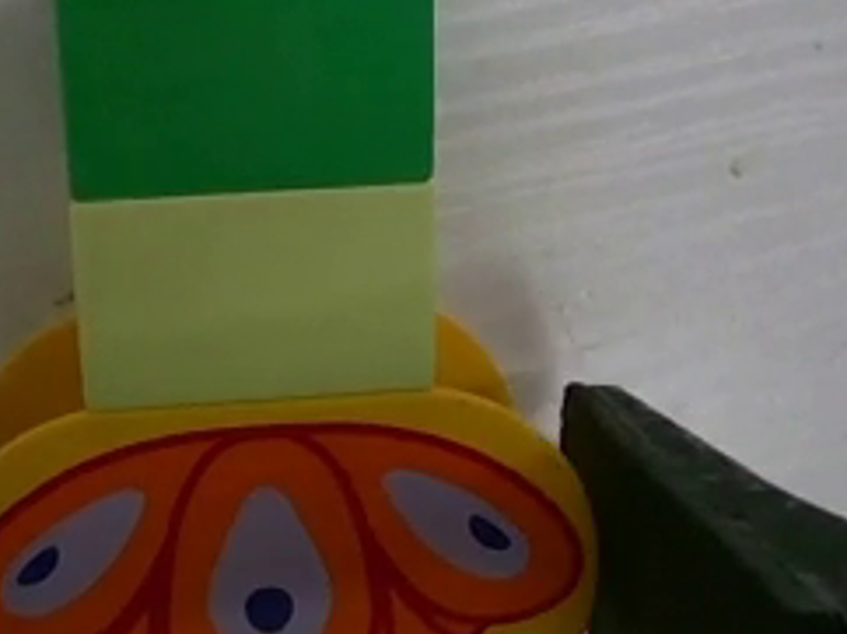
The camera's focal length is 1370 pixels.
Prompt: is a 30 mm opening between the fingers wide enough for the pale yellow-green brick located at (236, 295)? Reply YES or NO.
Response: YES.

Prompt: In image coordinates, must the pale yellow-green brick located at (236, 295) move up or down to reach the green brick located at (229, 68)?
Response: Up.

